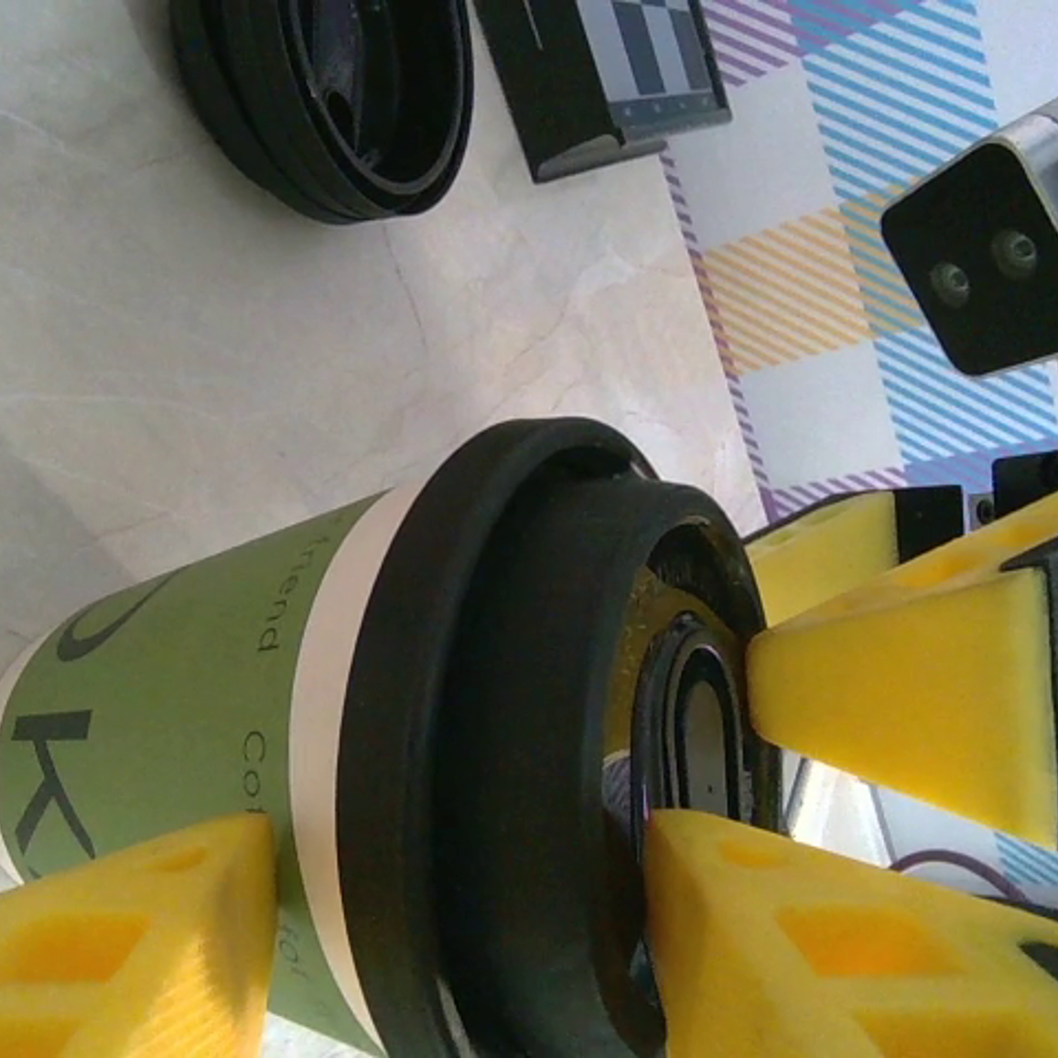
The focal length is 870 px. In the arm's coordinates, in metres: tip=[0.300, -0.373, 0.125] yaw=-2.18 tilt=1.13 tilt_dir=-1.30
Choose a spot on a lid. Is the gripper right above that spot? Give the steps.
Lid: at (483, 730)
Where the gripper would land: (455, 859)
Gap right in the image ≈ -0.006 m (measured in the arm's xy plane; from this camera angle, the point appears right of the landing spot)
Gap up in the image ≈ 0.013 m
Image right, in the arm's axes = (cos(yaw), sin(yaw)) = (cos(-2.18), sin(-2.18)) = (-0.572, -0.820)
Image up, in the arm's axes = (-sin(yaw), cos(yaw)) = (0.820, -0.572)
Move = gap right * image right + gap up * image up = -0.006 * (-0.572, -0.820) + 0.013 * (0.820, -0.572) = (0.014, -0.003) m
Goal = tip + move = (0.300, -0.373) + (0.014, -0.003) = (0.314, -0.376) m
Length of the move = sqrt(0.014^2 + (-0.003)^2) = 0.014 m
Lined up (within 0.02 m)? 0.014 < 0.02, so yes
